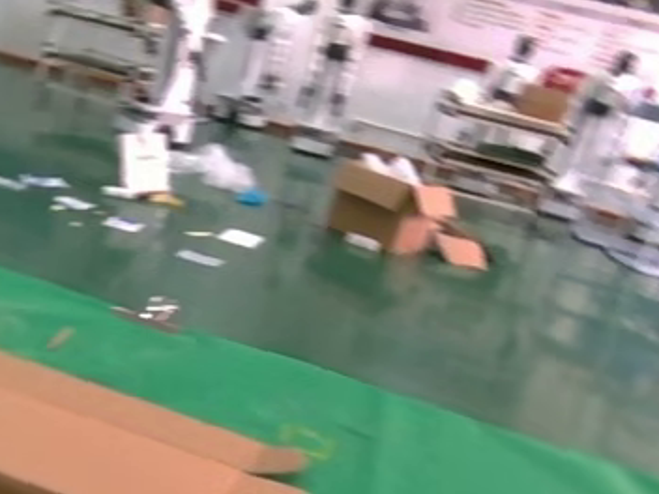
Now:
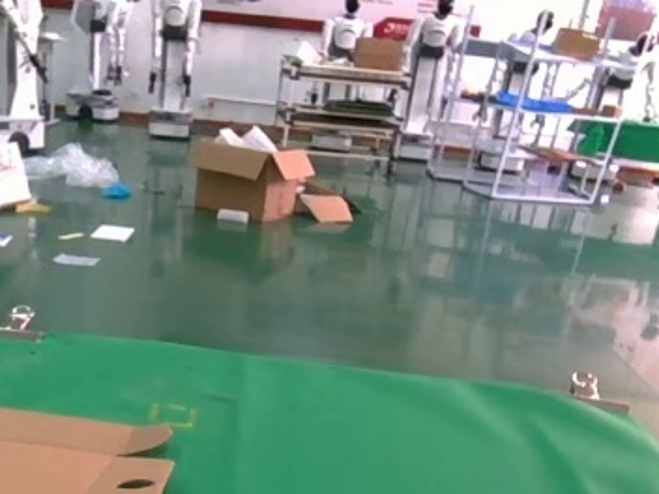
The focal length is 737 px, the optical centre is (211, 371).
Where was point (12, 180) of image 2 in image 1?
[152, 170]
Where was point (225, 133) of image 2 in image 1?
[370, 159]
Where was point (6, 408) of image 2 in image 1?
[138, 399]
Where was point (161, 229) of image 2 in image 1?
[286, 242]
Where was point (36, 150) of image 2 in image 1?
[180, 145]
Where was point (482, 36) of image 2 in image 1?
[657, 100]
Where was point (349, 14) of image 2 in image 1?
[518, 57]
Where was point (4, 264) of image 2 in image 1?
[128, 249]
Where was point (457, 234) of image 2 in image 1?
[591, 302]
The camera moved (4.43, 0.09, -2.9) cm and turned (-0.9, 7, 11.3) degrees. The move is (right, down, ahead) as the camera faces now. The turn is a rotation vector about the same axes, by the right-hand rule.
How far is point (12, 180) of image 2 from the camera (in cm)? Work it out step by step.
Same point in image 1: (152, 170)
Lens distortion: small
Without the rotation = (152, 170) rotated by (0.9, -7, -11.3) degrees = (19, 178)
Parallax in x = 19 - 12 = 7 px, too small to triangulate
Estimated depth ~ 398.4 cm
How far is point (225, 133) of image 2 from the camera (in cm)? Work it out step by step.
Same point in image 1: (370, 159)
Lens distortion: small
Without the rotation = (370, 159) rotated by (0.9, -7, -11.3) degrees = (234, 132)
Parallax in x = 234 - 225 = 9 px, too small to triangulate
Estimated depth ~ 422.7 cm
